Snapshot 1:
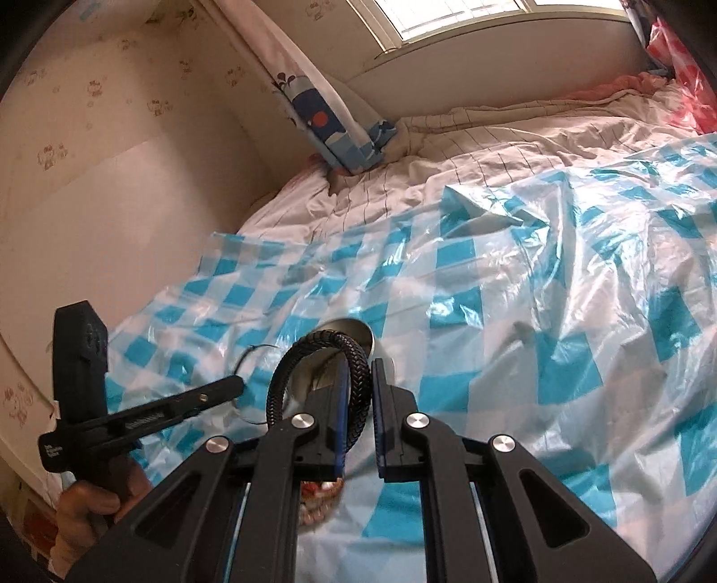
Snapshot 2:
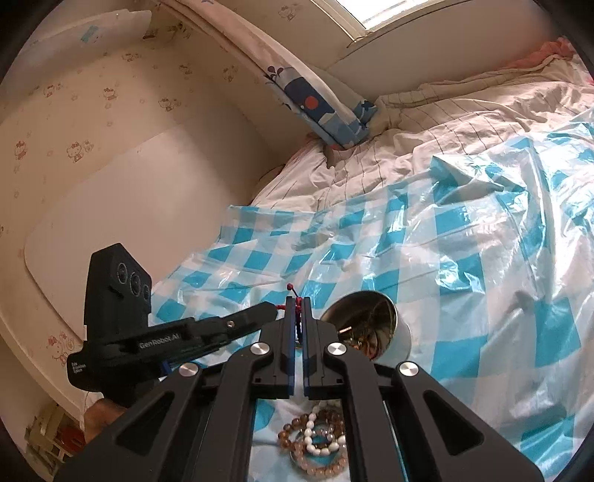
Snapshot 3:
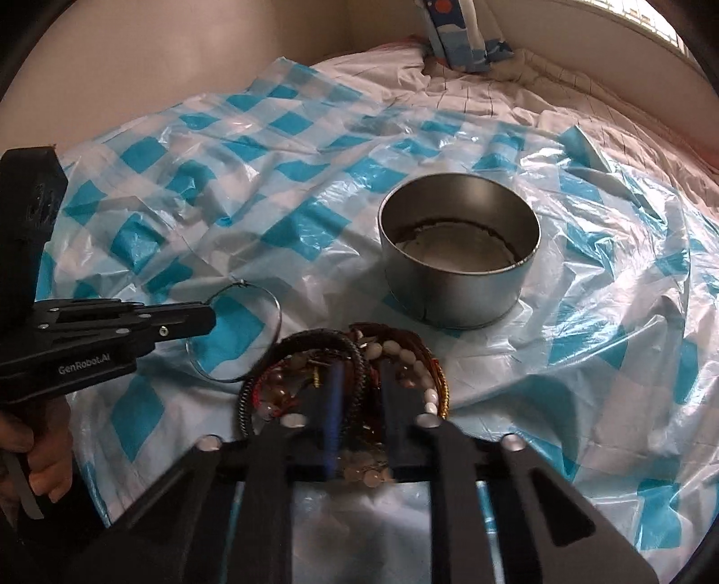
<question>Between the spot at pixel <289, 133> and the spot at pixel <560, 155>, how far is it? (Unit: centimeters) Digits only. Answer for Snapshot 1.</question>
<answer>106.6</answer>
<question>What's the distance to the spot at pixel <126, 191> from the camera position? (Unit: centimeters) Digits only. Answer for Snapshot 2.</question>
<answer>67.1</answer>
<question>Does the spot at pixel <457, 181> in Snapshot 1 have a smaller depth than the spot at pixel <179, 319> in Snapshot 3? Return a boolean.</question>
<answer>False</answer>
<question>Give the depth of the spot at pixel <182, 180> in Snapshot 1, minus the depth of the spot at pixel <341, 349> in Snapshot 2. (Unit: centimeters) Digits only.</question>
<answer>73.0</answer>
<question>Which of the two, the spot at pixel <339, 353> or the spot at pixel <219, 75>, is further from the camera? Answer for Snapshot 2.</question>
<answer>spot at pixel <219, 75></answer>
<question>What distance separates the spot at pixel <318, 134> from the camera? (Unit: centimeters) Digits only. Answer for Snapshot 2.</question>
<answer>84.2</answer>
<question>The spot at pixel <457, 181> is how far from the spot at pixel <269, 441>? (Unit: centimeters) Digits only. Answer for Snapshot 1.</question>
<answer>56.8</answer>
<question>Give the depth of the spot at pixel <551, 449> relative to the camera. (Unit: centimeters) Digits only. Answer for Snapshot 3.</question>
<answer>9.9</answer>
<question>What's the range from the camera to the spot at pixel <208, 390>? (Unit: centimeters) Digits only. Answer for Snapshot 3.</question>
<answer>14.4</answer>
